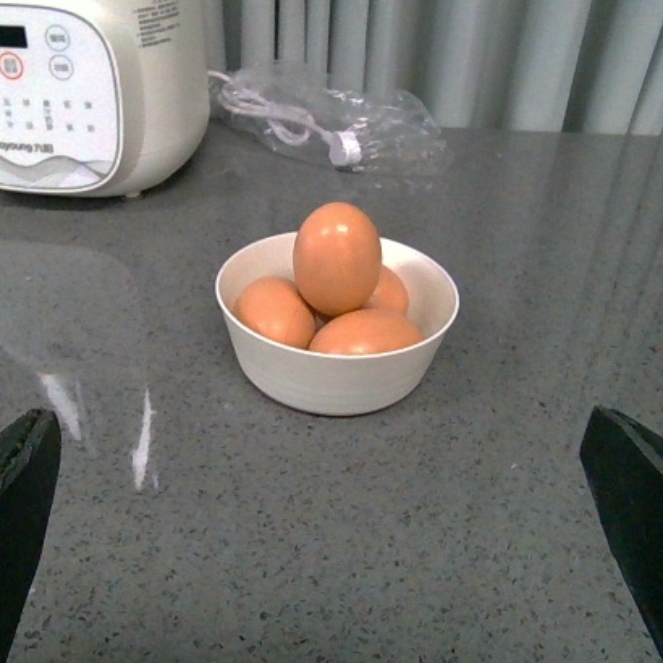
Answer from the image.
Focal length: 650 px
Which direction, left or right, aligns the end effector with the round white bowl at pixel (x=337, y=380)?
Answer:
Right.
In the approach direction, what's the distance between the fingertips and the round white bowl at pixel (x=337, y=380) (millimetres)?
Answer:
146 millimeters.
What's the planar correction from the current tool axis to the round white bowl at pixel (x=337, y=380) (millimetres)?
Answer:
Right: 26 millimeters, then down: 108 millimeters.
